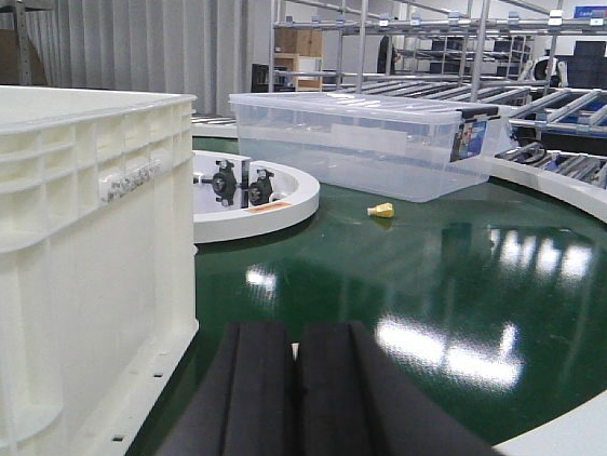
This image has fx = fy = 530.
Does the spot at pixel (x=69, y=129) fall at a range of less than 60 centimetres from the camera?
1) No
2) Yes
2)
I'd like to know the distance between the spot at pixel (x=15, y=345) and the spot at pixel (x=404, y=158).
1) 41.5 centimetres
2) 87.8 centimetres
2)
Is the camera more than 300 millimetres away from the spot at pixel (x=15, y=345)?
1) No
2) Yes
1)
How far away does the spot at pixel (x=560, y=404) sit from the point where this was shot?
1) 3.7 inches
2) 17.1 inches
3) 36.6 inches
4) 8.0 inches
2)
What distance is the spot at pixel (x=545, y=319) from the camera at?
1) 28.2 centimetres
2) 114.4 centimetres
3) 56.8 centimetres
3)
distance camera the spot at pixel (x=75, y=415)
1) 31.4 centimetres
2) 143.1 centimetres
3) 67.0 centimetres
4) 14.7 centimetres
1)
